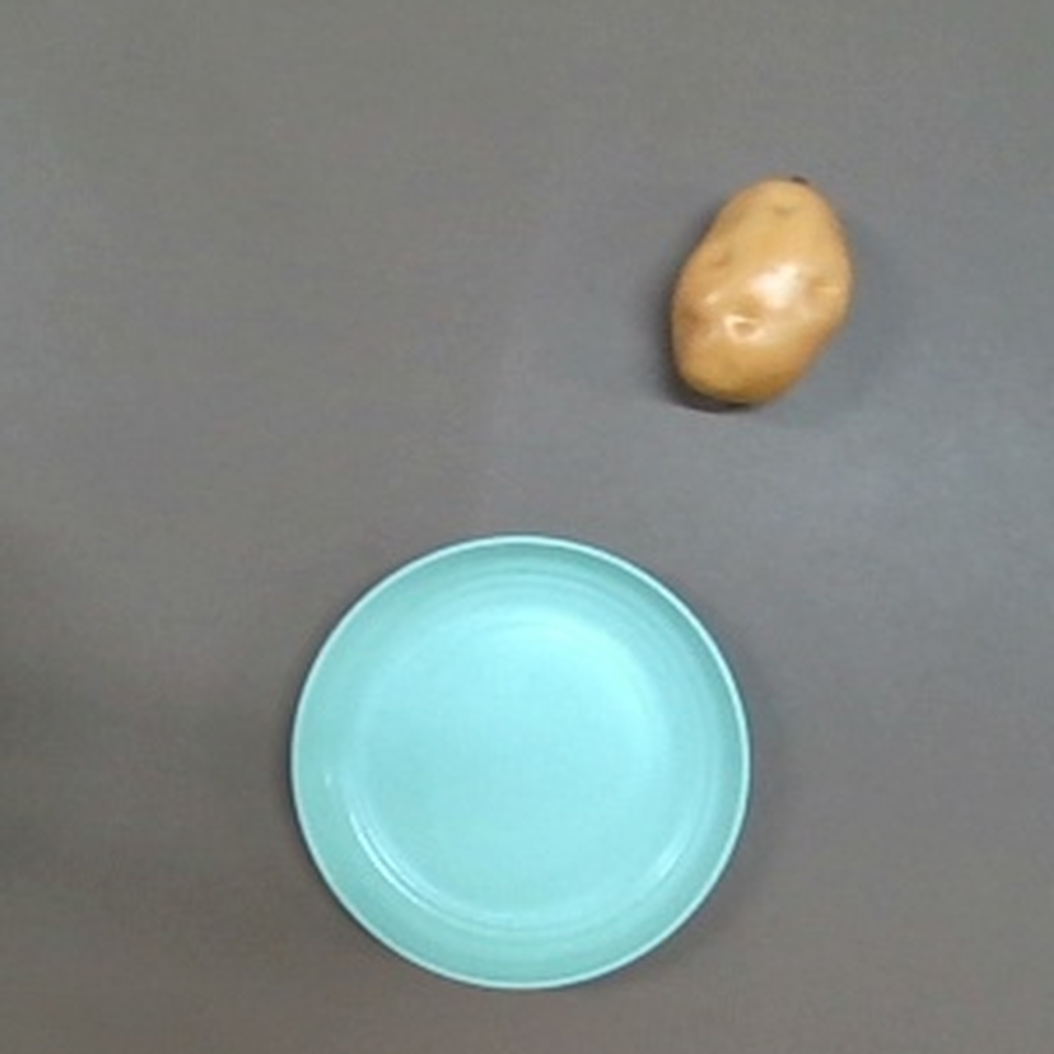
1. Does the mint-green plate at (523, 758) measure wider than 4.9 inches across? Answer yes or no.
yes
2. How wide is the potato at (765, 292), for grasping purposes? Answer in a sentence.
I'd estimate 2.5 inches.
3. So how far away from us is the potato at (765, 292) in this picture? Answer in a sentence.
It's about 21.1 inches away.
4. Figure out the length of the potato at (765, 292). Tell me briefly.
3.5 inches.
